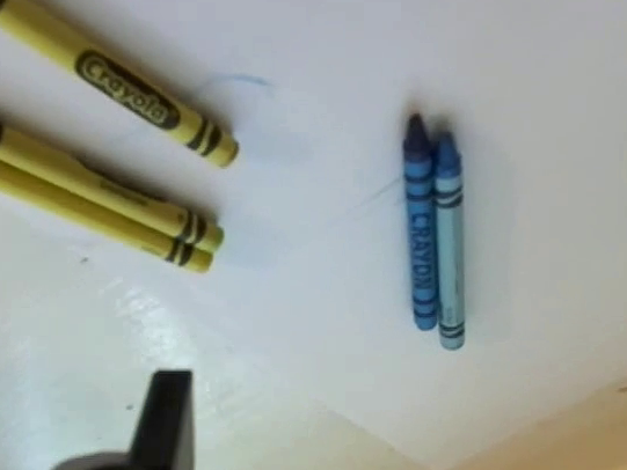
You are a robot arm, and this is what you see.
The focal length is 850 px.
Judging from the image, how far is the yellow crayon at (67, 48) from the spot at (192, 189)? Give it in cm. Leave out the unit.
Answer: 5.7
Which has the larger distance to the camera, the darker blue crayon at (420, 239) or the spot at (323, 34)?
Answer: darker blue crayon at (420, 239)
Find which of the yellow crayon at (67, 48) and the spot at (469, 437) lies farther from the camera.
Answer: spot at (469, 437)
